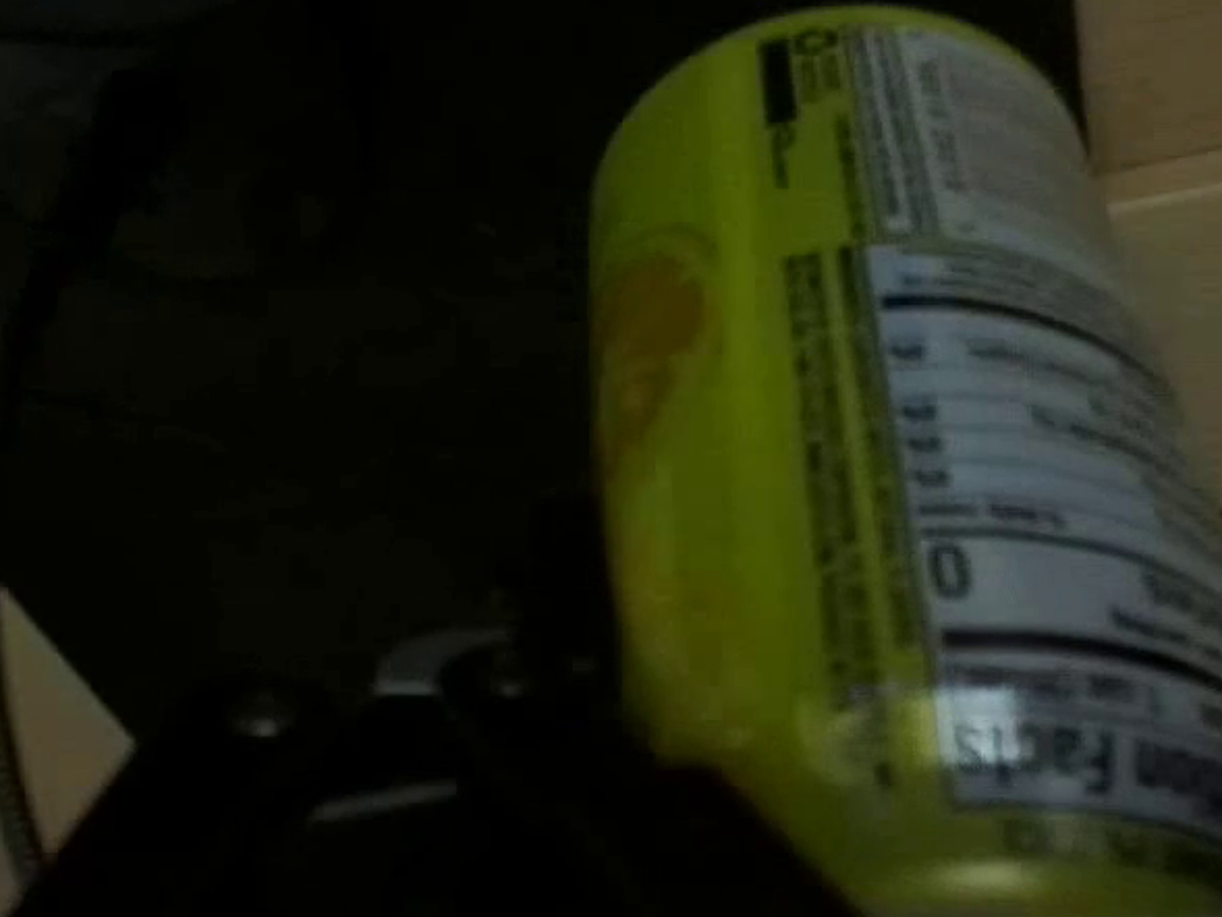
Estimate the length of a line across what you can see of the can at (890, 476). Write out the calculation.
Physical size ≈ 5.2 cm
Endpoints: (605, 506), (1181, 447)
Size in pixels = √((1181 - 605)² + (506 - 447)²) = 579 px
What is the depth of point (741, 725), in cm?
11.7
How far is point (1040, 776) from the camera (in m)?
0.108
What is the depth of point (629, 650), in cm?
13.3
